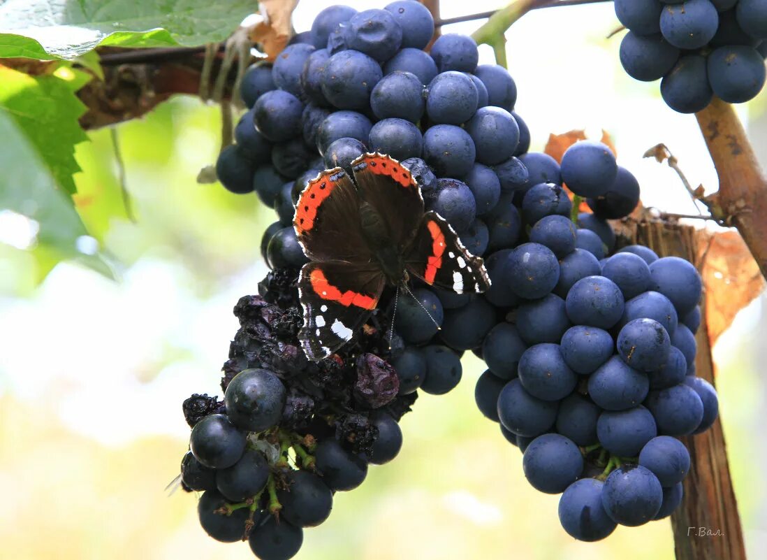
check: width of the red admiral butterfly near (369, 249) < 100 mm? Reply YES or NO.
YES

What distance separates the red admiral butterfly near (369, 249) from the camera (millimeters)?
~335 mm

